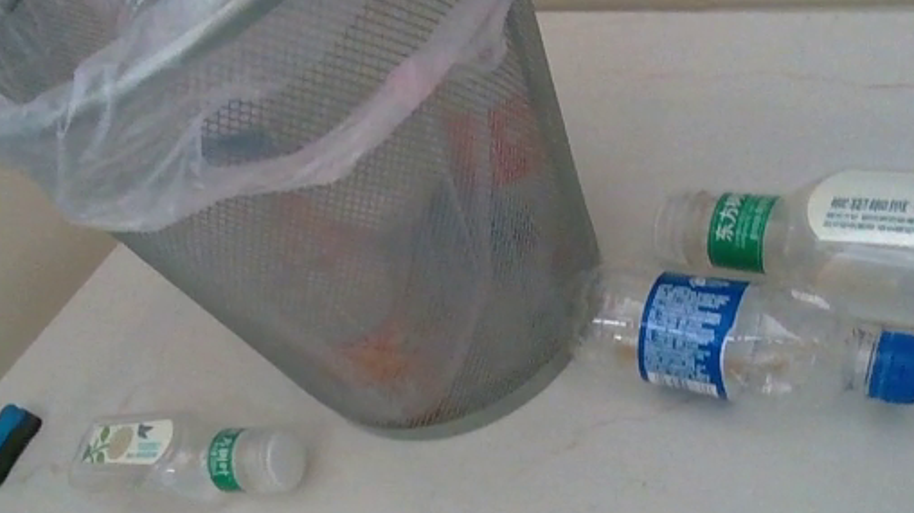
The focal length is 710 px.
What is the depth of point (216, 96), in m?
0.227
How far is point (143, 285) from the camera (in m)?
0.680
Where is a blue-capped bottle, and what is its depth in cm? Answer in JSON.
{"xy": [704, 335], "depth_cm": 32.3}
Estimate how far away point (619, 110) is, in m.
0.513
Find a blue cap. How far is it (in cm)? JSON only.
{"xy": [900, 364], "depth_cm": 29.1}
